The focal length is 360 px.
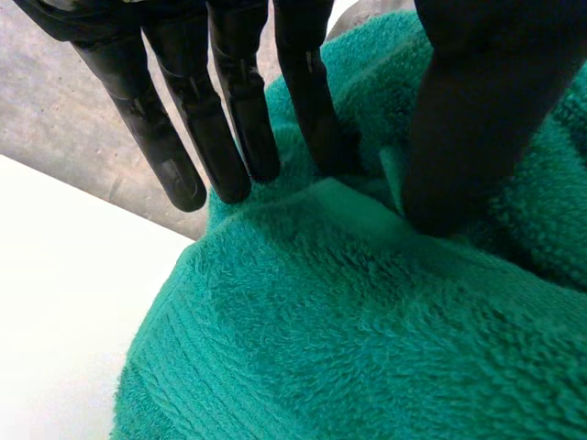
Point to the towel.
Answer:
(367,321)

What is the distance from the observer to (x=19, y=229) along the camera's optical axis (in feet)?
1.18

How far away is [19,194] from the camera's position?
38.8cm

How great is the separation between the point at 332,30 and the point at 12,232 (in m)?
0.36

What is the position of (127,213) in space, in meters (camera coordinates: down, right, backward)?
(-0.014, -0.226, -0.486)

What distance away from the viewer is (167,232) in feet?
1.67

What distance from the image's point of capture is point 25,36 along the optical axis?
0.41 m

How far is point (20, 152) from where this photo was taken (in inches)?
17.47

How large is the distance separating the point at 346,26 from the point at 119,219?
0.36 m

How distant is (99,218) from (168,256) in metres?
0.09

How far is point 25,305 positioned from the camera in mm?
321

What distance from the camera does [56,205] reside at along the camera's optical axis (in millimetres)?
409

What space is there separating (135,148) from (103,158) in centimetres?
4.3

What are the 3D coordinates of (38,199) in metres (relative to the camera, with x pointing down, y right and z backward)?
(-0.027, -0.287, -0.399)

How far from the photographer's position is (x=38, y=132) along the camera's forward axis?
1.452ft
